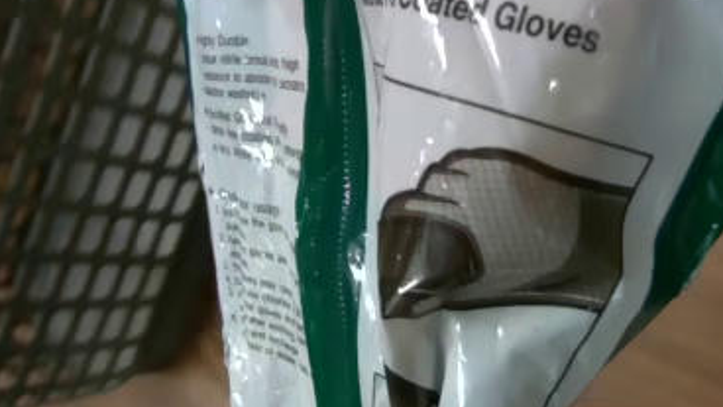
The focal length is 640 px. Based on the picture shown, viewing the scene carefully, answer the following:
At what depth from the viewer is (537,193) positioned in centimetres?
7.0

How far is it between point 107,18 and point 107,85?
4.1 cm

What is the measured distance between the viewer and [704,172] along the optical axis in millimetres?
70

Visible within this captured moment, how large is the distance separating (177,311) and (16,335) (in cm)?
13.0

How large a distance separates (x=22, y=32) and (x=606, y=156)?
1.270ft

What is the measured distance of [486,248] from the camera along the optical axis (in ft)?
0.24

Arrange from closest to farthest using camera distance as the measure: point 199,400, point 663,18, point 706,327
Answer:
point 663,18 → point 706,327 → point 199,400

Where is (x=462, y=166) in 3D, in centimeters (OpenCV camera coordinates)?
(1.2, -0.4, 7.2)

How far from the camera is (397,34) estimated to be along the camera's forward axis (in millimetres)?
74

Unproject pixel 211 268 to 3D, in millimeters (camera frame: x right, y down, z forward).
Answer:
(-126, 56, 564)

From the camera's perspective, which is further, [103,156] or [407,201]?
[103,156]

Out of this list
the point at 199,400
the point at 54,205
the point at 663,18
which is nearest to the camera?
the point at 663,18

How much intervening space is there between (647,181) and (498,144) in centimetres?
1.8

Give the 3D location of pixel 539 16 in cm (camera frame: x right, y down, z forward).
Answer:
(1.9, -2.0, 6.6)

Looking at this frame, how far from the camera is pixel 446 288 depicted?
7.5cm

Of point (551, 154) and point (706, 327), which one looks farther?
point (706, 327)

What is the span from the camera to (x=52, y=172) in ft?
1.39

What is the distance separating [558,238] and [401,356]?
24 millimetres

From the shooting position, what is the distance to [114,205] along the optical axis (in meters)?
0.47

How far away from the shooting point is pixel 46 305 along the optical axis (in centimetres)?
45.9

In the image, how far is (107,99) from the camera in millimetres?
431

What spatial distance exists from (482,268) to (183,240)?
482 mm

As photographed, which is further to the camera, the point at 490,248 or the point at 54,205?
the point at 54,205
